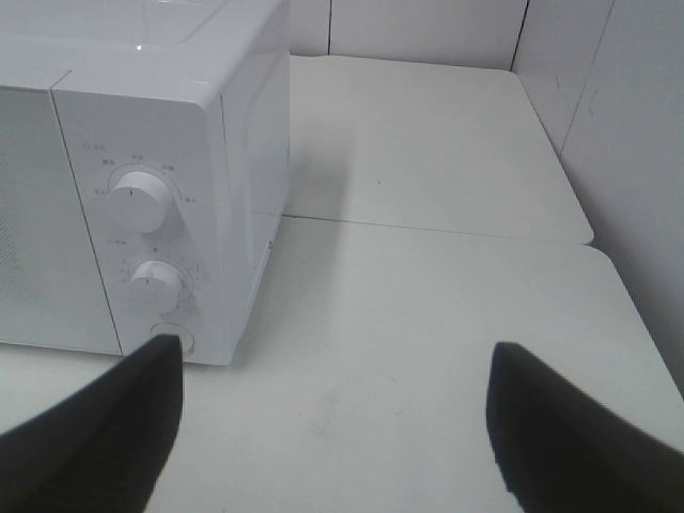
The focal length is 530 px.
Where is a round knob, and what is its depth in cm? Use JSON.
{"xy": [141, 200], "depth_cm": 33.6}
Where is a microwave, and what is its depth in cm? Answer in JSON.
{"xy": [145, 107], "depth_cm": 31.5}
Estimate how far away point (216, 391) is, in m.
0.443
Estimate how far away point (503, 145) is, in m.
0.805
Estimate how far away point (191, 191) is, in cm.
34.8
